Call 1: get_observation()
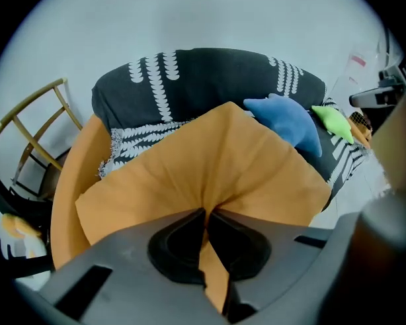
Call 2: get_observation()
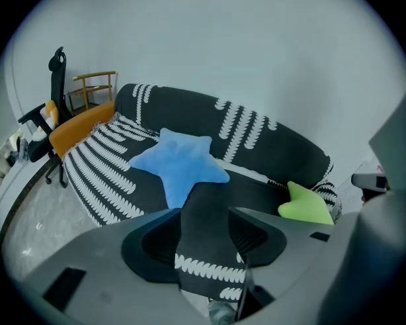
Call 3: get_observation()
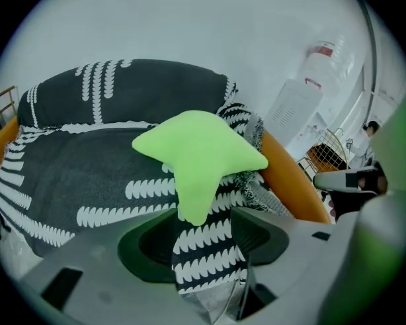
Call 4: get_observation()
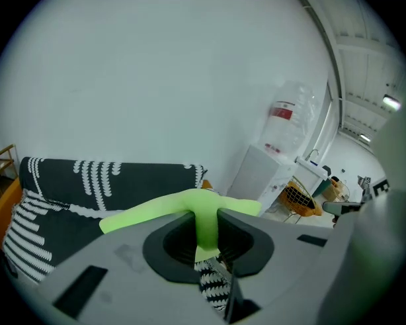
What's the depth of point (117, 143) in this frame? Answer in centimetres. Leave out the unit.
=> 39.4
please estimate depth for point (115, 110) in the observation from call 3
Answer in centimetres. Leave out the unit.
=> 30.6
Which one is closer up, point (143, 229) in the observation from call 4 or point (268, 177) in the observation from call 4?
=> point (143, 229) in the observation from call 4
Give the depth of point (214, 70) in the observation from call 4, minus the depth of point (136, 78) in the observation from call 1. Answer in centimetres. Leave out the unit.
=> 10.9
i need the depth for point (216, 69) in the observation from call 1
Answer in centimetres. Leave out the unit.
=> 28.9
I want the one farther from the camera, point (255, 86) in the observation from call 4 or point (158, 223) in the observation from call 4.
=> point (255, 86) in the observation from call 4
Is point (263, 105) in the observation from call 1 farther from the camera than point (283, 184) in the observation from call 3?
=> yes
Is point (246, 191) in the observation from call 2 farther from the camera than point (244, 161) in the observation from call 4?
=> no
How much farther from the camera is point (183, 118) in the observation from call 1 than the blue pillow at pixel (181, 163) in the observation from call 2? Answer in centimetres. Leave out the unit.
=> 10.0
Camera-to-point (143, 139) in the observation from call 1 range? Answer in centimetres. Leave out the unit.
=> 35.5
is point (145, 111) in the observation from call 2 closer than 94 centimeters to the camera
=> yes
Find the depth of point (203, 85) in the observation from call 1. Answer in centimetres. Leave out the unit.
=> 32.1
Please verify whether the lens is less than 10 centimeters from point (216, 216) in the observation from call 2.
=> no
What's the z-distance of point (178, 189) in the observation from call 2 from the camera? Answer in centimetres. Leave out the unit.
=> 28.0
